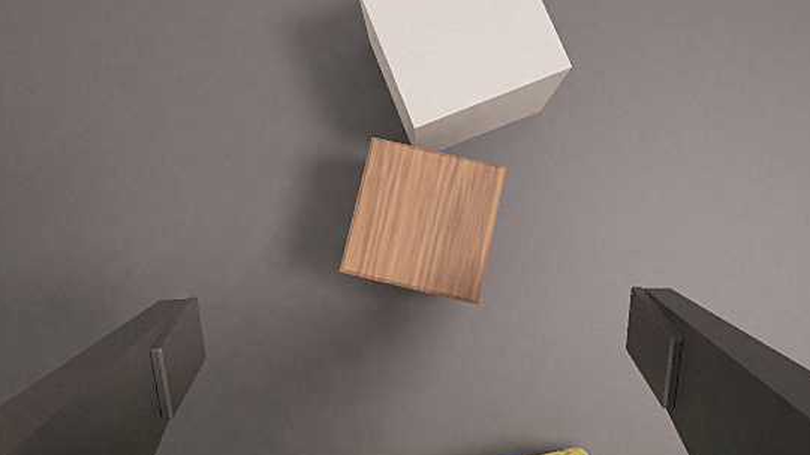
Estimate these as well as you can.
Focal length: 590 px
Query: Is the gripper going to be short of the block @ (x=463, y=39) even after moving 5 centimetres in the direction it points? (yes/no)
Result: yes
Query: Which way should the end effector shift to line up with the block @ (x=463, y=39), left or right?
Result: right
Query: Is the point at (x=503, y=271) within 2 centimetres of the gripper's line of approach? (yes/no)
Result: no
Query: Along the gripper's forward direction, how far do the fingertips have left to the cube @ (x=424, y=220)? A rough figure will do.
Result: roughly 5 centimetres
Query: can u tell if the point at (x=180, y=277) is left or right of gripper
Result: left
Query: in gripper-cam coordinates, is the block @ (x=463, y=39) an up move or a down move?
Result: up
